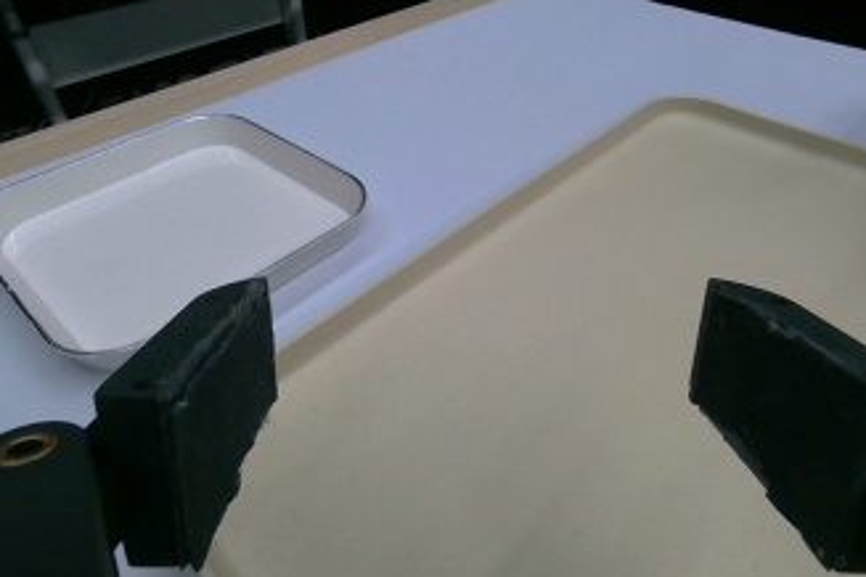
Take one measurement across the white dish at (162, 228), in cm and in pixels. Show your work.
Physical size ≈ 15.5 cm
Opposite edges: (16, 300), (310, 153)
Apparent size = √((310 - 16)² + (300 - 153)²) = 329 px
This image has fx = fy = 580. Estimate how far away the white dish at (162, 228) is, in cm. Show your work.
Distance = focal length × physical size / apparent size = 580 × 15.5 / 329 = 27.3 cm
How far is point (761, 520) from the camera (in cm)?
18.2
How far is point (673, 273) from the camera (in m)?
0.27
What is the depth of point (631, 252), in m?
0.28
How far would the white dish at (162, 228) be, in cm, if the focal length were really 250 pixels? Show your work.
Distance = focal length × physical size / apparent size = 250 × 15.5 / 329 = 11.8 cm
